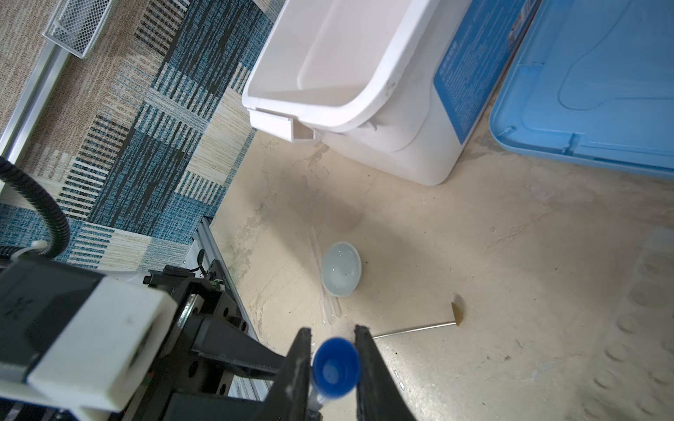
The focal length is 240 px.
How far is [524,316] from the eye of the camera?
0.19 m

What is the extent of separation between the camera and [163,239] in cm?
71.6

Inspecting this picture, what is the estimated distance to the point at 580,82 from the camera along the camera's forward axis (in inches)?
8.30

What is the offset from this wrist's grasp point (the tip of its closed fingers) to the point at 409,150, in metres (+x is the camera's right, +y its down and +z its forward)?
(0.066, -0.096, 0.108)

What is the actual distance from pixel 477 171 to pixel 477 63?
9.6cm

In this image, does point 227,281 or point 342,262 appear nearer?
point 342,262

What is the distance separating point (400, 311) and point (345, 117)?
206 millimetres

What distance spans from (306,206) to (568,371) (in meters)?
0.35

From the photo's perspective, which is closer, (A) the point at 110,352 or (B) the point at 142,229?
(A) the point at 110,352

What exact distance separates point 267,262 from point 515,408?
0.38m

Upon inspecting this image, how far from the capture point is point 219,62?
2.092 feet

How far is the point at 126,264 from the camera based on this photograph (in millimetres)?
683

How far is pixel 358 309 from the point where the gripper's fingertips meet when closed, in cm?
21.5

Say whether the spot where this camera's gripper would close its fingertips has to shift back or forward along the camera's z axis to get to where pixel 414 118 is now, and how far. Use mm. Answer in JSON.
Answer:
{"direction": "forward", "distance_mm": 86}

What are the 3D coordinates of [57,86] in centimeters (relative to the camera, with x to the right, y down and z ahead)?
(-57.4, -23.6, 49.3)

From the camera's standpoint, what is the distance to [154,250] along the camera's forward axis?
0.71m

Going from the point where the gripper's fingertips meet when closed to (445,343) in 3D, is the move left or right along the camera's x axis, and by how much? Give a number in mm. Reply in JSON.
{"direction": "right", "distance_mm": 107}

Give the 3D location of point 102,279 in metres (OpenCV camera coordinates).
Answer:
(-0.079, 0.023, 0.082)

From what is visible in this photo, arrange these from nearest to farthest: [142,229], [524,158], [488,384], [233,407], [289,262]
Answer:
[233,407] → [488,384] → [524,158] → [289,262] → [142,229]

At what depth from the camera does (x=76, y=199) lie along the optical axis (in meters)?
0.57

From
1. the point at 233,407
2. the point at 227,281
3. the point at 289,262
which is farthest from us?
the point at 227,281

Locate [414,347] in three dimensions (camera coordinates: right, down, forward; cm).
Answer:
(8.2, 13.3, 24.0)

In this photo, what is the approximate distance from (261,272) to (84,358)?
39.9 cm

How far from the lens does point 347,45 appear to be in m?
0.34

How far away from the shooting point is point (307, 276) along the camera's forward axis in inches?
14.63

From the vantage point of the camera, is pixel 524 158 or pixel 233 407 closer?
pixel 233 407

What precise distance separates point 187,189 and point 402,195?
65.9 centimetres
